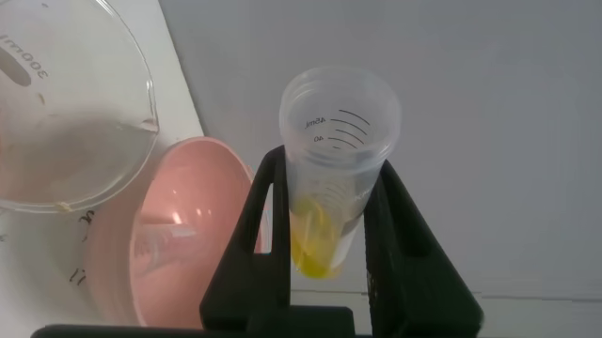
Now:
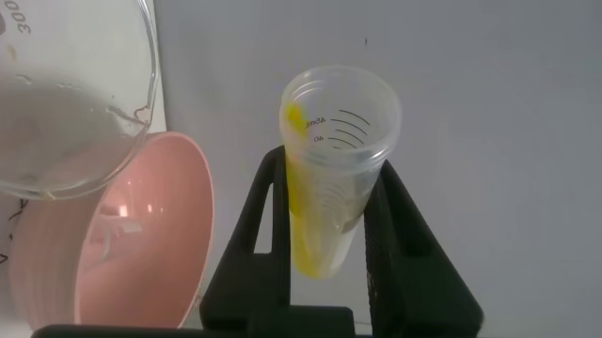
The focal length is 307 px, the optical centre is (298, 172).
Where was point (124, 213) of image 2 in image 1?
[178, 220]
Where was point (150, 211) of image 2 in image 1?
[199, 215]
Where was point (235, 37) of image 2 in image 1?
[244, 32]
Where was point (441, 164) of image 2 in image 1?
[489, 112]
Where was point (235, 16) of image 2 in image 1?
[240, 12]
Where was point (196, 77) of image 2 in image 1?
[218, 81]
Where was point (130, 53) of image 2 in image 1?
[153, 74]
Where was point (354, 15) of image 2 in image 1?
out of view
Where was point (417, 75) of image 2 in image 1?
[440, 20]
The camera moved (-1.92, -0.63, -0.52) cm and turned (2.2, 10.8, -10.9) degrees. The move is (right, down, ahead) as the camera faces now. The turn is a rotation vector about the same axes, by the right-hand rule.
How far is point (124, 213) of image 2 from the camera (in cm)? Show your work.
Match in image 1: (178, 220)
Lens distortion: small
Without the rotation = (178, 220) rotated by (-2.2, -10.8, 10.9) degrees = (95, 206)
Disparity in x = 95 - 124 = -29 px
Pixels from centre = 95 - 298 = -203 px
Depth = (focal length * move right - pixels from centre * move ahead) / disparity = (307 * (-1.92) - (-203) * (-0.52)) / (-29) = (-589.44 - 105.56) / (-29) = -695 / (-29) = 24.0 cm
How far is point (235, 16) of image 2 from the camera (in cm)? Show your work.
Match in image 1: (240, 12)
Lens distortion: small
Without the rotation = (240, 12) rotated by (-2.2, -10.8, 10.9) degrees = (211, 6)
Disparity in x = 211 - 235 = -24 px
Pixels from centre = 211 - 298 = -87 px
Depth = (focal length * move right - pixels from centre * move ahead) / disparity = (307 * (-1.92) - (-87) * (-0.52)) / (-24) = (-589.44 - 45.24) / (-24) = -634.68 / (-24) = 26.4 cm
